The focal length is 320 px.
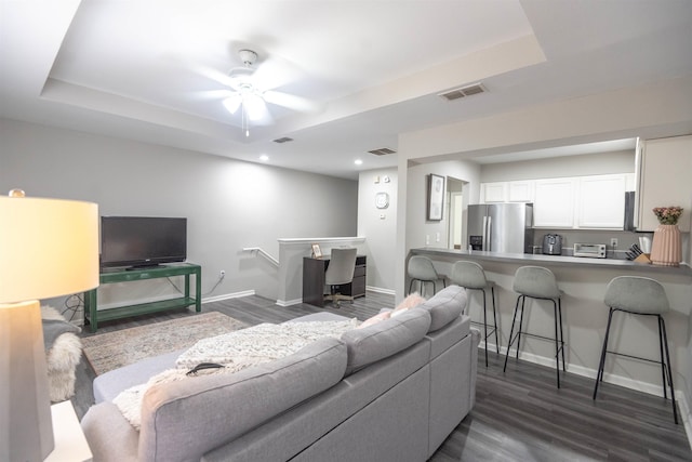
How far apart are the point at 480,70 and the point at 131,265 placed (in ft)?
14.8

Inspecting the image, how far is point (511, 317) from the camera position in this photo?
11.0 feet

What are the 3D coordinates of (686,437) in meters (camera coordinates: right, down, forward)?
(2.21, 1.34, 2.11)

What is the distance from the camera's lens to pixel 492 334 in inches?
138

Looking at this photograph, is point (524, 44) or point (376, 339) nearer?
point (376, 339)

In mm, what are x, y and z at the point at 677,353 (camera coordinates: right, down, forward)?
(2631, 970, 2578)

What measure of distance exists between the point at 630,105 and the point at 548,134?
55 cm

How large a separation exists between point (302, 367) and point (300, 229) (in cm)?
564

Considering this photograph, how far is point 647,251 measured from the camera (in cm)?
344

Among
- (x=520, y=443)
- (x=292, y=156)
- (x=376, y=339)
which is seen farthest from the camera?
(x=292, y=156)

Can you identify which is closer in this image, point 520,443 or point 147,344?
point 520,443

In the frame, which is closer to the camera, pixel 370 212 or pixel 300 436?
pixel 300 436

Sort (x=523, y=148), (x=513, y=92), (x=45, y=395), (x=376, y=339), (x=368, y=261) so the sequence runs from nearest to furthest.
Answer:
(x=45, y=395)
(x=376, y=339)
(x=513, y=92)
(x=523, y=148)
(x=368, y=261)

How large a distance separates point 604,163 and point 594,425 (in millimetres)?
4002

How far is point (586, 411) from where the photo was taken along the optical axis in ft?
7.83

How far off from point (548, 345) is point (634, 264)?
104 centimetres

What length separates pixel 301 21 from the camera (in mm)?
2064

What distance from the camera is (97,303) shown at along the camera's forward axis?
4.22 meters

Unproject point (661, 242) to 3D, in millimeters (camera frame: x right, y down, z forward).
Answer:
(2584, 98, 2662)

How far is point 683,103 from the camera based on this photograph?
2.29 m

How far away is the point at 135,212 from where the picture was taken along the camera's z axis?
450 cm

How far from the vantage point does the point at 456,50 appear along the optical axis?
237cm

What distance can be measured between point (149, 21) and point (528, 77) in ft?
8.53
